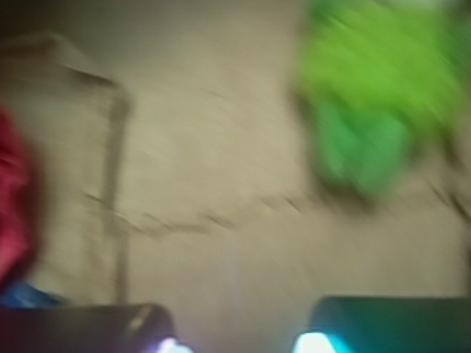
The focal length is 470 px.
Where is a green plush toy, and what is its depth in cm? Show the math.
Pixel: (393, 44)
Edges: (311, 29), (464, 82)
Size in the image = √((464 − 311)² + (82 − 29)²) = 162 px
Physical size ≈ 4.2 cm
Distance from the camera = focal length × physical size ÷ size in the image = 470 × 4.2 ÷ 162 = 12.2 cm
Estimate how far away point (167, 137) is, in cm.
14.1
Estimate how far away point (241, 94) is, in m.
0.143
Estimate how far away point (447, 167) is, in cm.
14.2
